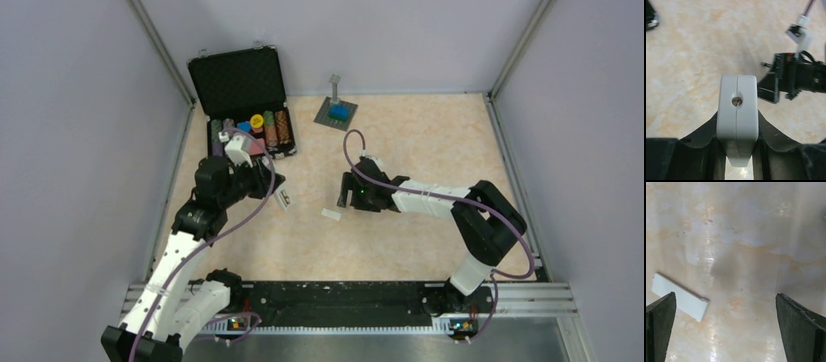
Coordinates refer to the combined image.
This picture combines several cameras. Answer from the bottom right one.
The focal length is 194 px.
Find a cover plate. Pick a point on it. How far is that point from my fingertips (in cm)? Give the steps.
Where the fingertips would meet: pixel (725, 297), depth ≈ 14.9 cm
Cover plate: pixel (681, 296), depth ≈ 19.0 cm
Ahead = object depth - fingertip depth = 19.0 - 14.9 = 4.1 cm
Right of the fingertips ≈ -4.5 cm
Down from the fingertips ≈ 0.5 cm
Straight-line distance = sqrt(ahead^2 + right^2 + down^2) = sqrt(4.1^2 + (-4.5)^2 + 0.5^2) = 6.1 cm
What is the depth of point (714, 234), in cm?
15.5
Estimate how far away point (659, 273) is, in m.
0.19
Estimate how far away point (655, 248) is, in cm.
18.2
